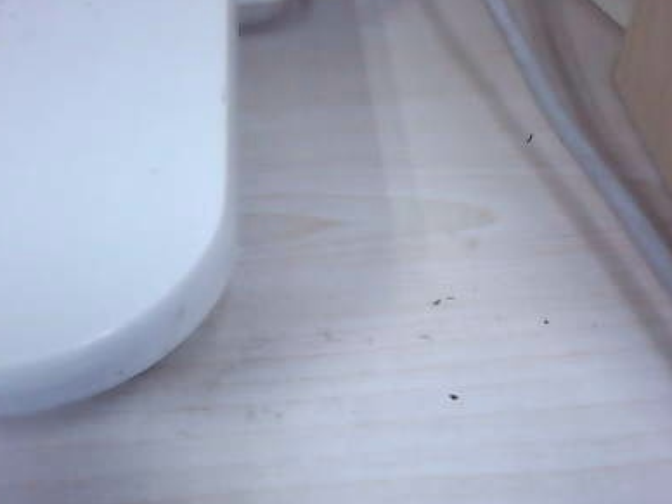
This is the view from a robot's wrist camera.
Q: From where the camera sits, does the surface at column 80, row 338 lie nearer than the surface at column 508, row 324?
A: Yes.
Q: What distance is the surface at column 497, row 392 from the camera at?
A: 0.220 m.
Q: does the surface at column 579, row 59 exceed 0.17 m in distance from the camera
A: Yes.
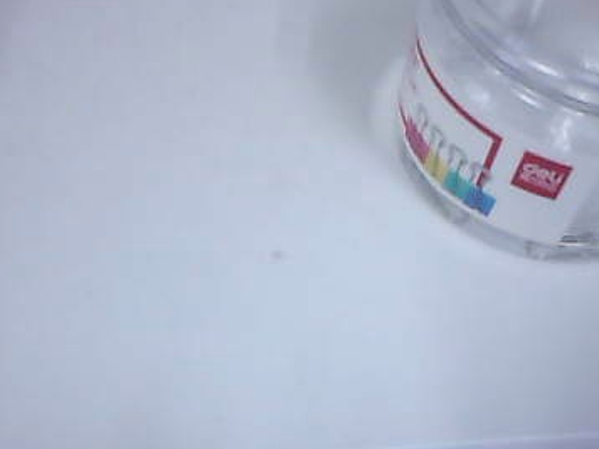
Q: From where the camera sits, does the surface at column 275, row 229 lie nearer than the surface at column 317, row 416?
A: No.
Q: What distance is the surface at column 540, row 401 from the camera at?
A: 0.197 m.
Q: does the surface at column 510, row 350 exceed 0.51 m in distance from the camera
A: No.
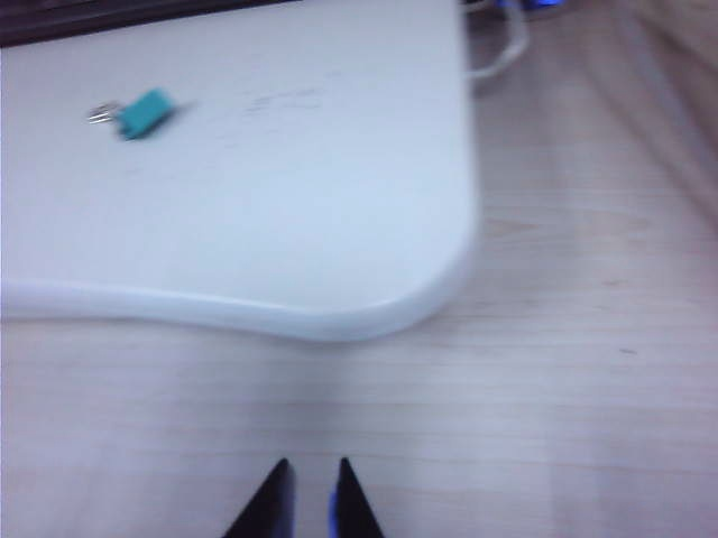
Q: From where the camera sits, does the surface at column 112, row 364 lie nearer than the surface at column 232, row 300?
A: No.
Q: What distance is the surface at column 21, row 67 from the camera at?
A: 0.321 m.
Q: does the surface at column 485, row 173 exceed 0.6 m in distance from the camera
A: No.
